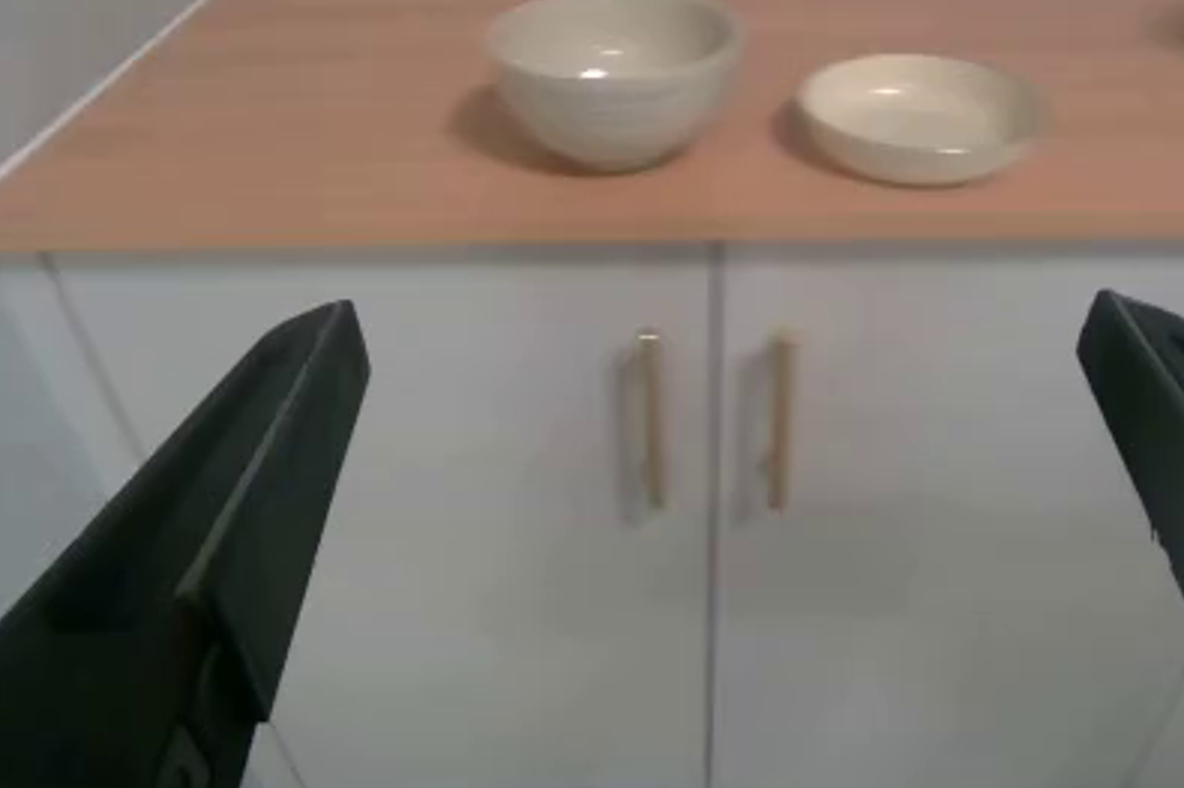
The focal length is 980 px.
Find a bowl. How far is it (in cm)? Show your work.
Position in the image: (594, 103)
Opposite edges: (500, 90), (733, 71)
Size in the image = √((733 - 500)² + (90 - 71)²) = 234 px
Actual size ≈ 12.4 cm
Distance from the camera = focal length · actual size / size in the image = 980 · 12.4 / 234 = 51.9 cm
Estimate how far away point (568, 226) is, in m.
0.51
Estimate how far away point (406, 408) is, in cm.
60.9
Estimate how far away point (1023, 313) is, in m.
0.56
